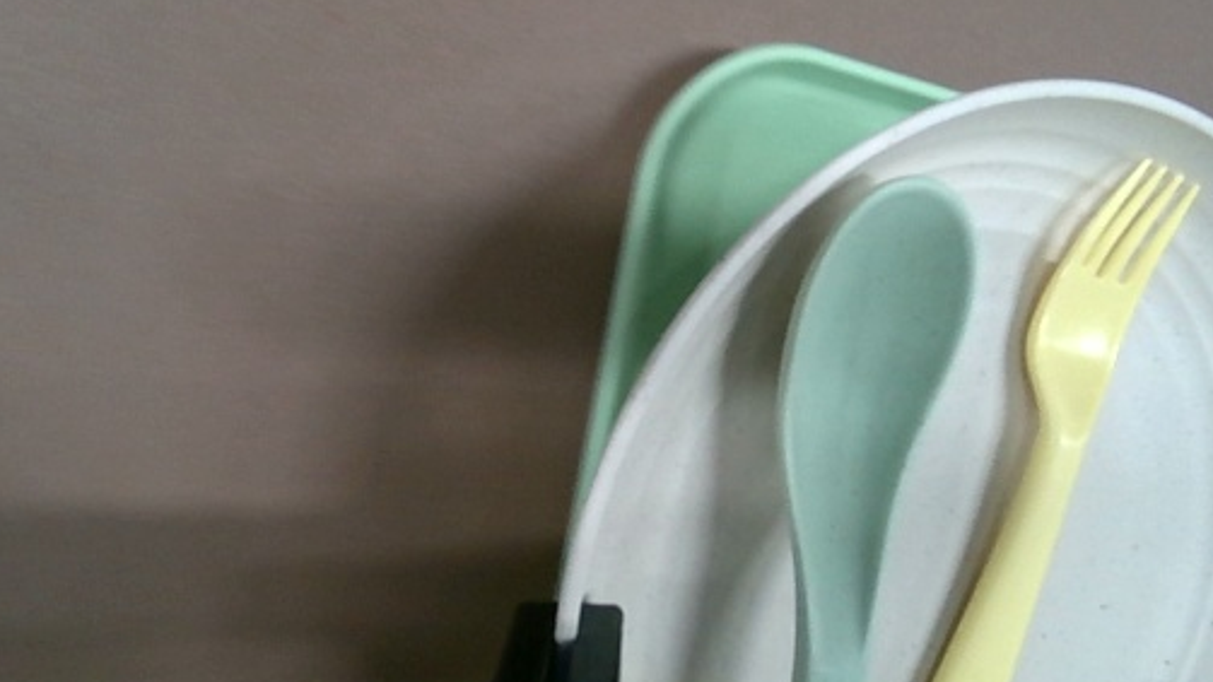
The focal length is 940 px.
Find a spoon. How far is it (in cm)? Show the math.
Location: (869, 381)
Edges: (796, 651), (917, 180)
Apparent size = sqrt((917 - 796)^2 + (651 - 180)^2) = 486 px
Physical size ≈ 9.9 cm
Distance = focal length * physical size / apparent size = 940 * 9.9 / 486 = 19.1 cm
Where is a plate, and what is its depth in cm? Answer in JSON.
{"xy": [1194, 550], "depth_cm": 23.6}
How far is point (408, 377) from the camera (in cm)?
19.5
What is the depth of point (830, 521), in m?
0.19
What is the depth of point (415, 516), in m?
0.20
